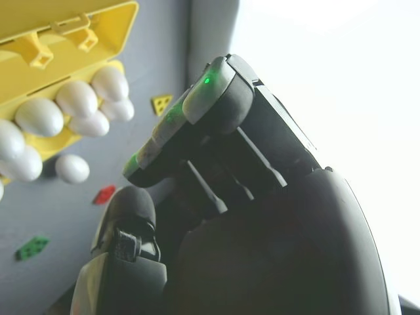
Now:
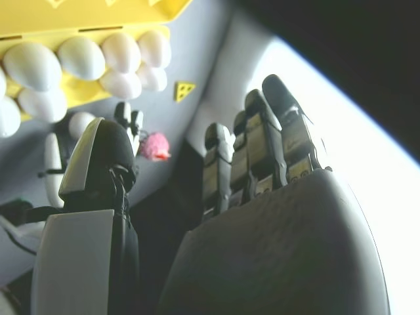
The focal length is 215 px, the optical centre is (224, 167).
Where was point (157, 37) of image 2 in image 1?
[108, 73]
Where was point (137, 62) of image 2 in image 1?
[95, 104]
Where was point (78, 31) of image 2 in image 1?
[27, 95]
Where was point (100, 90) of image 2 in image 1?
[71, 135]
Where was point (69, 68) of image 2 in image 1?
[30, 131]
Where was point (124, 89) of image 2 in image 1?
[93, 129]
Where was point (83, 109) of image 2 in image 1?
[63, 153]
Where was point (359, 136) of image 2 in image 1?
[344, 118]
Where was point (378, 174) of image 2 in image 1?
[371, 154]
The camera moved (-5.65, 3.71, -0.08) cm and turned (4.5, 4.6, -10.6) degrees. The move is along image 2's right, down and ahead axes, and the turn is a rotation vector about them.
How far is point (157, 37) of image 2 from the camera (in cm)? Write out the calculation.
Match in image 1: (108, 73)
Lens distortion: small
Without the rotation = (108, 73) rotated by (-4.5, -4.6, 10.6) degrees = (108, 68)
Parallax in x = 108 - 157 = -49 px
Pixels from centre = 108 - 224 = -116 px
Depth = (focal length · move right - pixels from centre · move ahead) / parallax = (215 · (-5.65) - (-116) · (-0.08)) / (-49) = (-1214.75 - 9.28) / (-49) = -1224.03 / (-49) = 25.0 cm
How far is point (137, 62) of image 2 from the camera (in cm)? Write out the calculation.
Match in image 1: (95, 104)
Lens distortion: small
Without the rotation = (95, 104) rotated by (-4.5, -4.6, 10.6) degrees = (87, 95)
Parallax in x = 87 - 137 = -50 px
Pixels from centre = 87 - 224 = -137 px
Depth = (focal length · move right - pixels from centre · move ahead) / parallax = (215 · (-5.65) - (-137) · (-0.08)) / (-50) = (-1214.75 - 10.96) / (-50) = -1225.71 / (-50) = 24.5 cm
